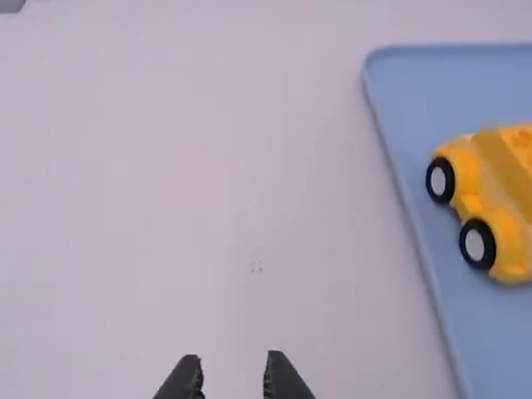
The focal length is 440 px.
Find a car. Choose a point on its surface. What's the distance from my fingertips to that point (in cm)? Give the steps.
Where the fingertips would meet: at (234, 377), depth ≈ 9.5 cm
Car: at (513, 179), depth ≈ 22.6 cm
Ahead = object depth − fingertip depth = 22.6 − 9.5 = 13.1 cm
Right of the fingertips ≈ 14.6 cm
Down from the fingertips ≈ -5.5 cm
Total distance = √(ahead² + right² + down²) = √(13.1² + 14.6² + (-5.5)²) = 20.4 cm
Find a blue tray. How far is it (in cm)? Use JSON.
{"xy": [515, 339], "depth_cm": 22.4}
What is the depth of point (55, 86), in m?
0.369
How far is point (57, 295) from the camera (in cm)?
24.7
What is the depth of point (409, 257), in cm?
25.8
